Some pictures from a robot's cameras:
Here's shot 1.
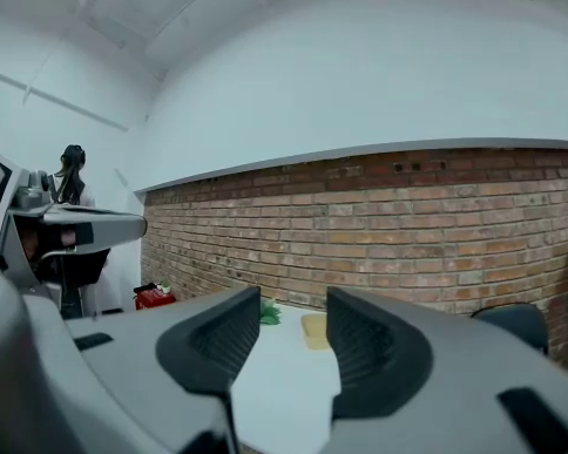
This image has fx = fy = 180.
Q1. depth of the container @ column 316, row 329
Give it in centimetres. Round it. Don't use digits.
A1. Fifty-nine centimetres

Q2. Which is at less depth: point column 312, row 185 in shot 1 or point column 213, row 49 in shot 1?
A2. Point column 312, row 185 in shot 1

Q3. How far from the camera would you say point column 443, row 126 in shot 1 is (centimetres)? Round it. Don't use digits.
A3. Forty-two centimetres

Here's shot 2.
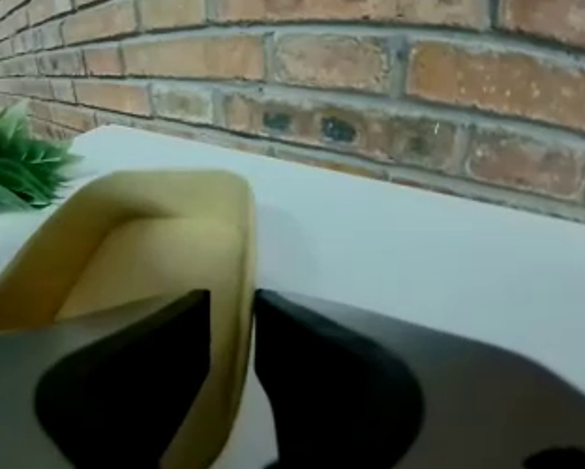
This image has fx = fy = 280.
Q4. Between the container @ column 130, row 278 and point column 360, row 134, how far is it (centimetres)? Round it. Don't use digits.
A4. Twenty-one centimetres

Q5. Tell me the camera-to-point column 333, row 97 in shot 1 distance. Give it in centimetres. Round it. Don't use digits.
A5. Sixty-one centimetres

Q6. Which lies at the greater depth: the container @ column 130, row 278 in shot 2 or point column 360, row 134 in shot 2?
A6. Point column 360, row 134 in shot 2

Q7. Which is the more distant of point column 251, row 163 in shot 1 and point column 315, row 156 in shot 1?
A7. Point column 251, row 163 in shot 1

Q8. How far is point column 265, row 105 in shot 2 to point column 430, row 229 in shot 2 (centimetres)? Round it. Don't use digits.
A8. Eighteen centimetres

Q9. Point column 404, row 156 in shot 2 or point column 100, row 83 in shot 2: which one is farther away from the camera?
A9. Point column 100, row 83 in shot 2

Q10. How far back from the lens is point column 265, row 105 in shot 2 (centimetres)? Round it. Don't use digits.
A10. Twenty-six centimetres

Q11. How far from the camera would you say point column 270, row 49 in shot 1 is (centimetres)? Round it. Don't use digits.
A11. Seventy-nine centimetres

